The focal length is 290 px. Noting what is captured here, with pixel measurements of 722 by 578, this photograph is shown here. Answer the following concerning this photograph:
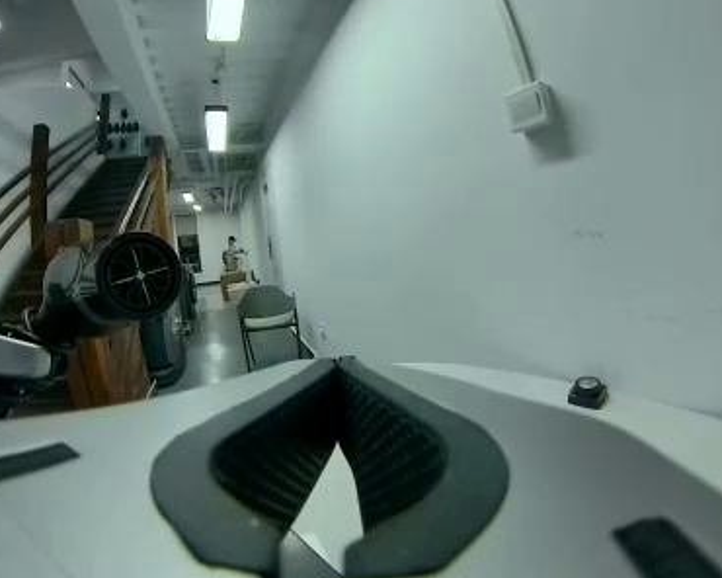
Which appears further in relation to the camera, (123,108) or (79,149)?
(123,108)

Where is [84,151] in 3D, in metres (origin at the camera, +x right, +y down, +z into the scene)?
(-4.100, -1.802, 2.975)

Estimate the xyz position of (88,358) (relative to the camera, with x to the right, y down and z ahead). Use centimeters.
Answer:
(-105.5, 33.8, 92.7)

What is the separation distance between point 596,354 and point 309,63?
2027 millimetres

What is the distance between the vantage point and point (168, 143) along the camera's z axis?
8.855 ft

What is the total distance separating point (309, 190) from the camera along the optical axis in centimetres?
195.9

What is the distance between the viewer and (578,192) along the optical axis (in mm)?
491

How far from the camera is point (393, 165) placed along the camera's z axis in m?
1.019

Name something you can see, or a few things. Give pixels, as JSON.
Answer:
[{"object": "dryer", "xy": [127, 288]}]

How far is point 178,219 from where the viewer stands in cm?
446.1

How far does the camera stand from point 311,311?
2.473 m

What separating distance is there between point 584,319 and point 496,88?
1.794ft

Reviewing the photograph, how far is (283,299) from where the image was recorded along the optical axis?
234.6cm

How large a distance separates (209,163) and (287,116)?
2.076m

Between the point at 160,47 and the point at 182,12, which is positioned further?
the point at 160,47

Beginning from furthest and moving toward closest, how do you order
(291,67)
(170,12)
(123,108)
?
(123,108), (291,67), (170,12)

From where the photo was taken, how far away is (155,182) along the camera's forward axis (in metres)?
2.395

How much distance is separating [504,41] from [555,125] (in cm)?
24.3
